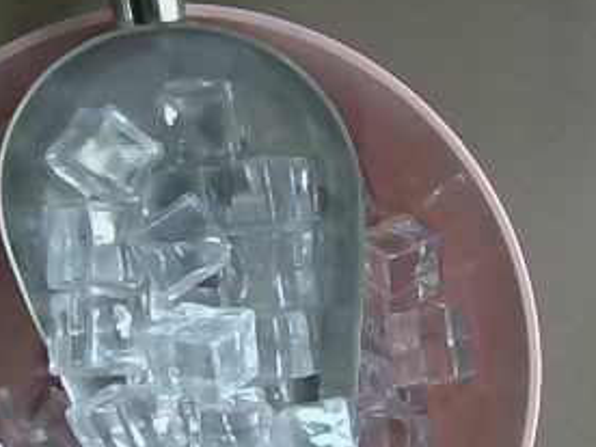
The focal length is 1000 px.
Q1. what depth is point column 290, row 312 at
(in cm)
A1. 28.2 cm.

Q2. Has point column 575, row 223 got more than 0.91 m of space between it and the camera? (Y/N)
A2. N.

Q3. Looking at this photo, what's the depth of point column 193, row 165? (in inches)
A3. 11.1 in.

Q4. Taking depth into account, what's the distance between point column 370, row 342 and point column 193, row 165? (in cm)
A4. 8.1 cm.

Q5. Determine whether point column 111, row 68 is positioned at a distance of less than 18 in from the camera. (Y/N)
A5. Y.

